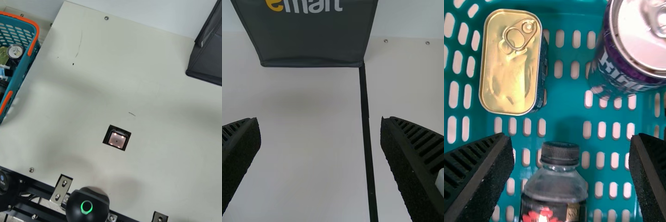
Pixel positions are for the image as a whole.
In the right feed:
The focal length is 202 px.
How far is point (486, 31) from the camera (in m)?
0.195
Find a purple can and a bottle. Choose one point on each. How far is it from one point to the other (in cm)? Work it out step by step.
Purple can: pixel (626, 67), depth ≈ 10.1 cm
Bottle: pixel (553, 207), depth ≈ 18.2 cm
Gap in the image plane ≈ 11.6 cm
Depth gap = 18.2 − 10.1 = 8.1 cm
Total distance = √(gap in the image plane² + depth gap²) = √(11.6² + 8.1²) = 14.1 cm
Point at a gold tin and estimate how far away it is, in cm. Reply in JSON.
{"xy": [508, 62], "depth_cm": 19.5}
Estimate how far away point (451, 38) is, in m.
0.188
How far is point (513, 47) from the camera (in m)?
0.196
